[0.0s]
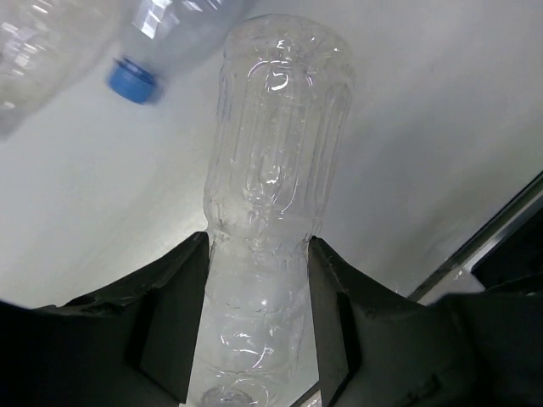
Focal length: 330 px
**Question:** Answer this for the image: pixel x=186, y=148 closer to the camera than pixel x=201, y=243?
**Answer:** No

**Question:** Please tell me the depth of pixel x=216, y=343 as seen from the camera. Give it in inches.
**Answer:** 10.8

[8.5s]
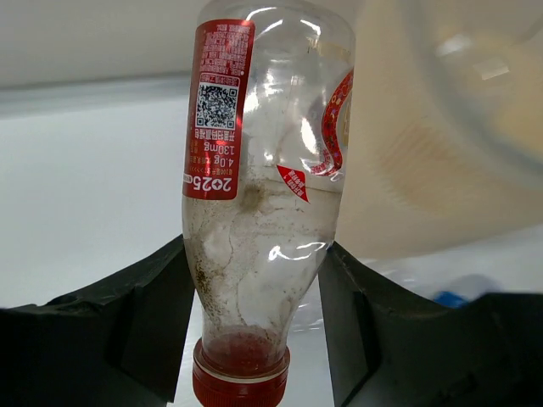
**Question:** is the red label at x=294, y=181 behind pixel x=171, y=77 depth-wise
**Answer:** No

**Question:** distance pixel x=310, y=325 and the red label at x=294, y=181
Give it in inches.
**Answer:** 13.4

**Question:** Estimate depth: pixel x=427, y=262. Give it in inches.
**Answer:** 18.7

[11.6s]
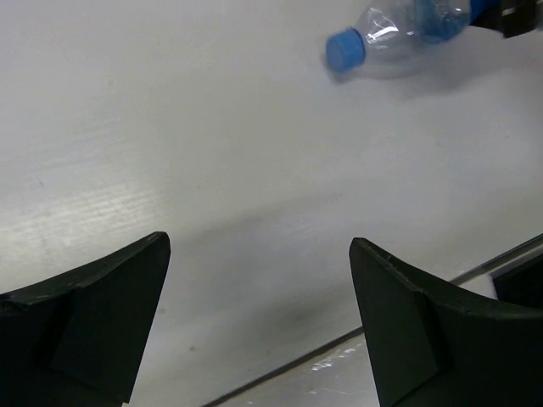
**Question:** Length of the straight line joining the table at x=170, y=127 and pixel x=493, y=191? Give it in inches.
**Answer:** 13.5

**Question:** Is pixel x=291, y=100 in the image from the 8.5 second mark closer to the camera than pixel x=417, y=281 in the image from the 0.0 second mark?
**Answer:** Yes

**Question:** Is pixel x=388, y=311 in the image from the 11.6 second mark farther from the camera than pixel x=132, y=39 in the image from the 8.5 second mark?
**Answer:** No

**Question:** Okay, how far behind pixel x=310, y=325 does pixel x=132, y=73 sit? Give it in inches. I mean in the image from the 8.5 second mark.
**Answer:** 3.3

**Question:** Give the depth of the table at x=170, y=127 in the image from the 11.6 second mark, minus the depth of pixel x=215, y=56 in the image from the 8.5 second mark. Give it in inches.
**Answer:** 6.1

